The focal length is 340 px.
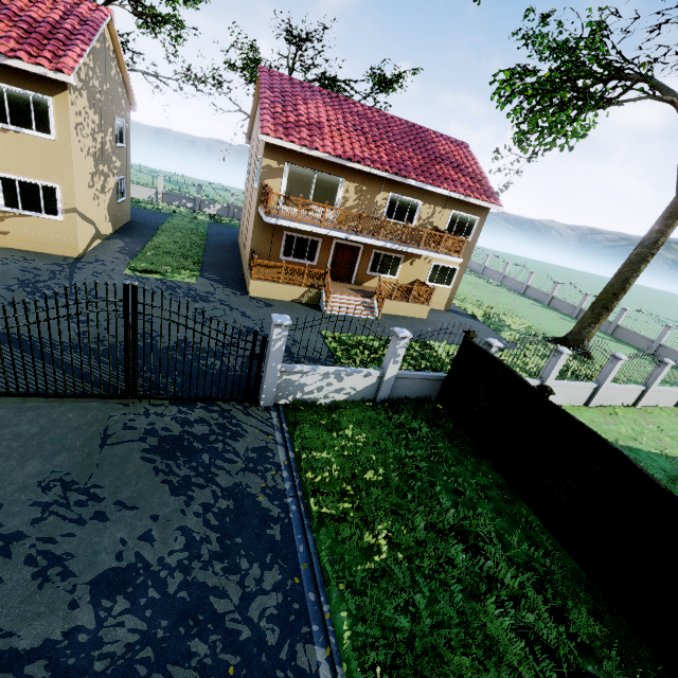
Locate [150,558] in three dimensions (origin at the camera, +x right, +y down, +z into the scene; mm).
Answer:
(-2832, 3311, 5105)

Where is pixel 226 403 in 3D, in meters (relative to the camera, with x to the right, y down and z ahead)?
(-2.91, 1.65, 8.74)

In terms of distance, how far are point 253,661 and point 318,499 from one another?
2.74 meters

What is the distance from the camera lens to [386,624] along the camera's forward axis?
16.6 feet

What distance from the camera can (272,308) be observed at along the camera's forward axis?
49.9 feet

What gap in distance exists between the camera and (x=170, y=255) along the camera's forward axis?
18.1 meters

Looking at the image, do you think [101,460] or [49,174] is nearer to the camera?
[101,460]

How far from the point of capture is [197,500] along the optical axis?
20.1 ft

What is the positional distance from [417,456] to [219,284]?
40.5 feet

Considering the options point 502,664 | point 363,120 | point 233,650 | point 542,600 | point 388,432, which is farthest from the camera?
point 363,120

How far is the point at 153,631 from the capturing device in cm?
437

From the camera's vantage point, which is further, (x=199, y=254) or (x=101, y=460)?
(x=199, y=254)

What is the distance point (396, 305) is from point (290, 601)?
598 inches

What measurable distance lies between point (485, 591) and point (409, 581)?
53.7 inches

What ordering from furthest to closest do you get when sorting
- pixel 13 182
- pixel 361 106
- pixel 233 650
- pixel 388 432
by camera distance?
pixel 361 106, pixel 13 182, pixel 388 432, pixel 233 650

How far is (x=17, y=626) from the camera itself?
4098 mm

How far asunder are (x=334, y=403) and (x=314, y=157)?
39.3 feet

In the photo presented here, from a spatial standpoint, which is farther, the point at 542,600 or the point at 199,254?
the point at 199,254

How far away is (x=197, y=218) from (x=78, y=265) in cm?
1677

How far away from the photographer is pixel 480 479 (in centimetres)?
815

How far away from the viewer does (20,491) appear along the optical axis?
552 cm

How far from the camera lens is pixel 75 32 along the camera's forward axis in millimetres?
13227

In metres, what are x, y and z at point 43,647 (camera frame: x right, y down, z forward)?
(-3.48, 3.64, 3.99)
